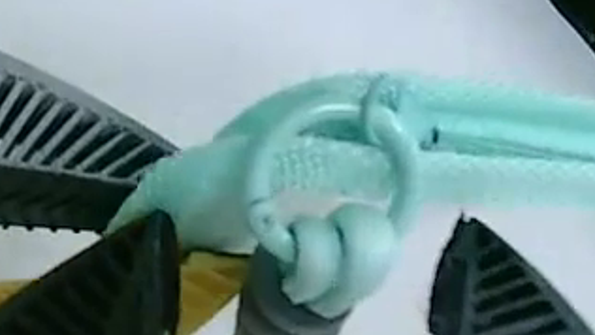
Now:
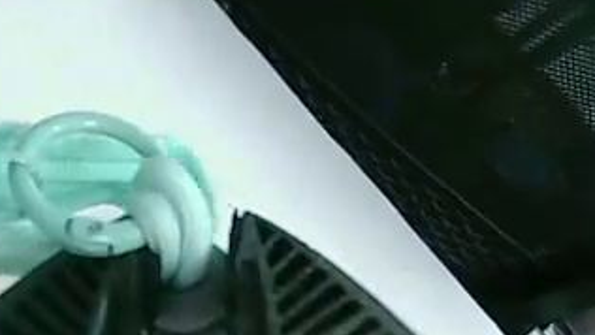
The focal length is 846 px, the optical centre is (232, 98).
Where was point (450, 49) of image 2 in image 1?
out of view
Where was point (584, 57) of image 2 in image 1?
out of view
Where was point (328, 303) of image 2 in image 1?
on the gripper
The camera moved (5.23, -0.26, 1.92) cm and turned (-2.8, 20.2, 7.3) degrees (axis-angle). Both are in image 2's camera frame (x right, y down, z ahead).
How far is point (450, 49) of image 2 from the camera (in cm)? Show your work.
In image 1: out of view, so can't triangulate
Depth: about 54.5 cm
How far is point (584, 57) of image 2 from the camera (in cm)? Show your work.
In image 1: out of view, so can't triangulate
Depth: about 48.3 cm
